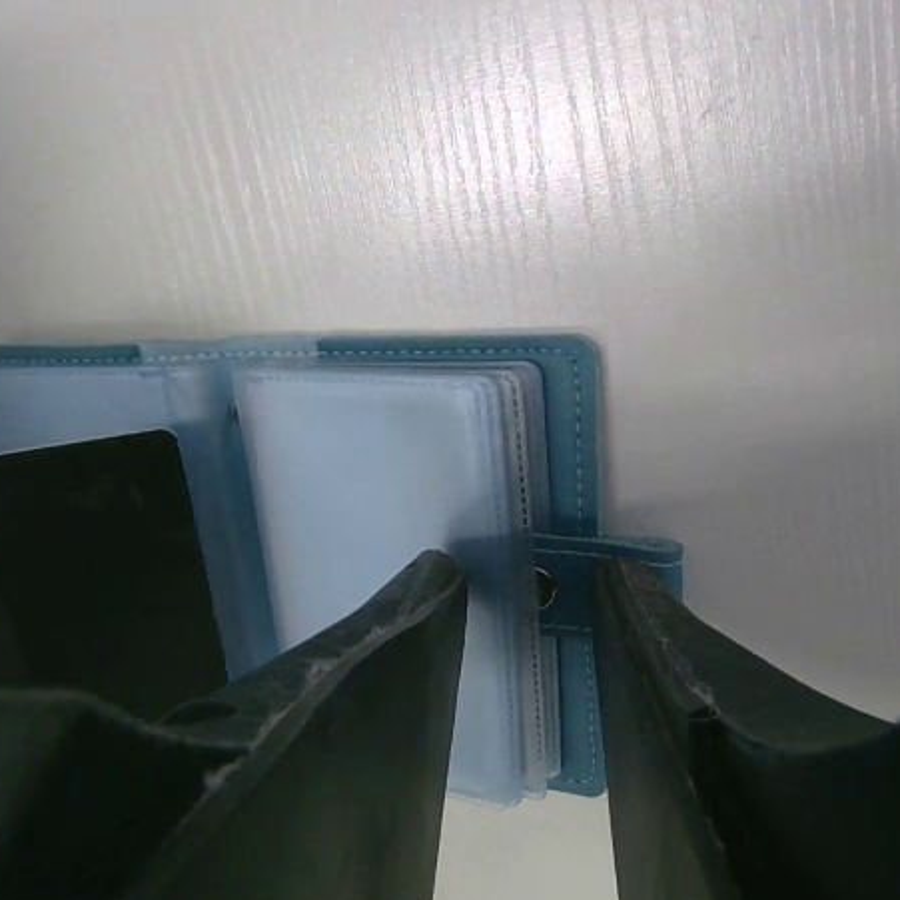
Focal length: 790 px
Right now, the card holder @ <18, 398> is 123 millimetres from the gripper tips.
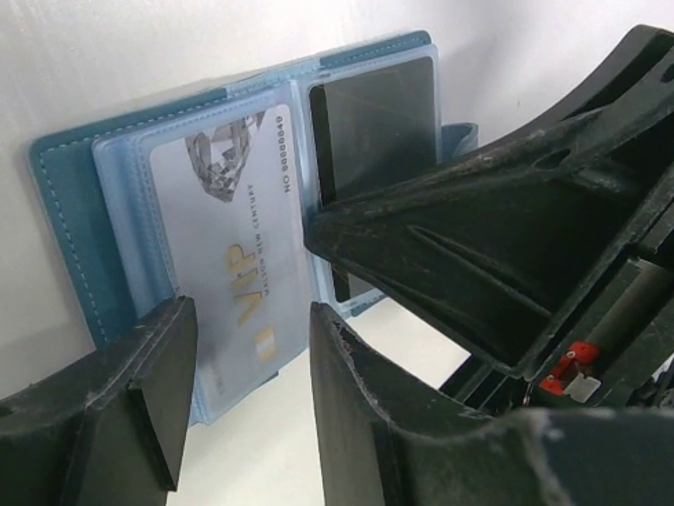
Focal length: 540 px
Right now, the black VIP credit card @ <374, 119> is 86 millimetres from the gripper tips.
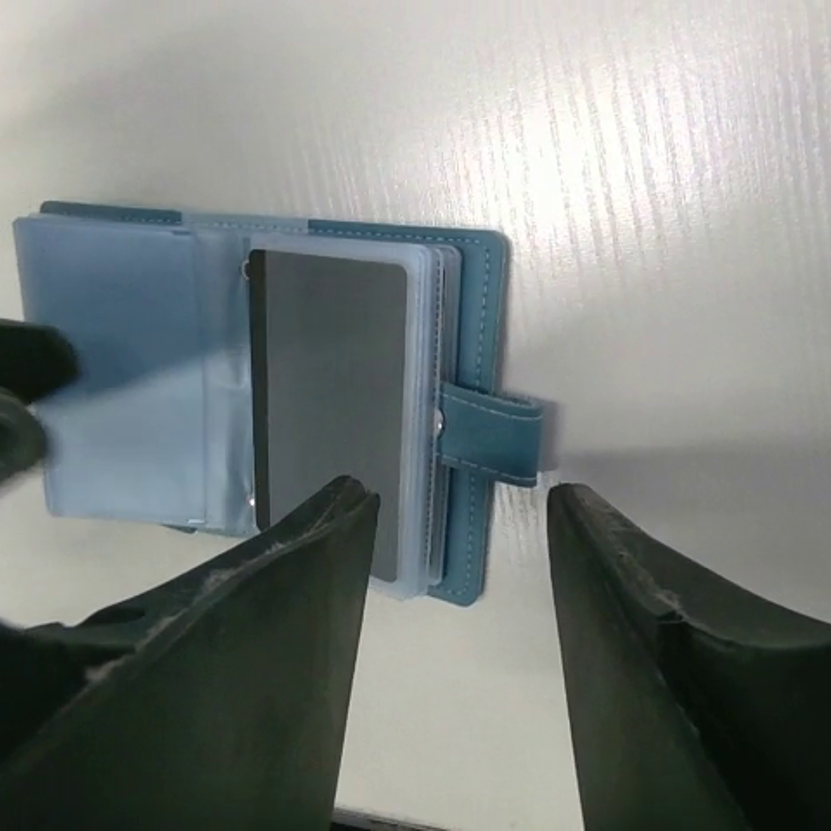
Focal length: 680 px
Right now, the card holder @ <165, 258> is 120 millimetres from the gripper tips.
